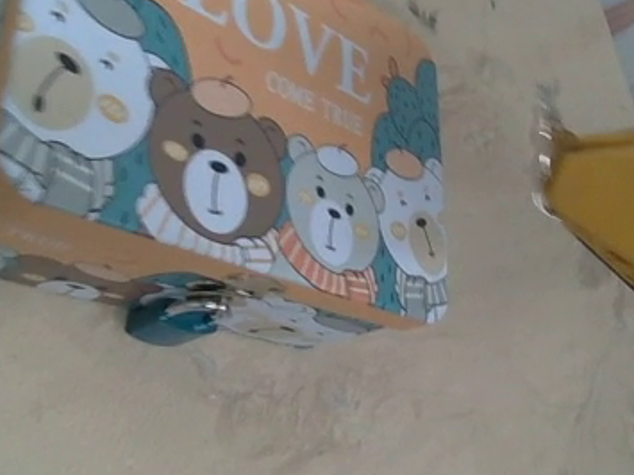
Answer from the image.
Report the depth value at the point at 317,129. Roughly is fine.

25 cm

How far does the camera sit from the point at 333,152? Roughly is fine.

25 cm

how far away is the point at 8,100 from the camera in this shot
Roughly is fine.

17 cm

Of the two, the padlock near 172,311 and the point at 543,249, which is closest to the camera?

The padlock near 172,311

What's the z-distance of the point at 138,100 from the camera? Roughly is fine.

20 cm

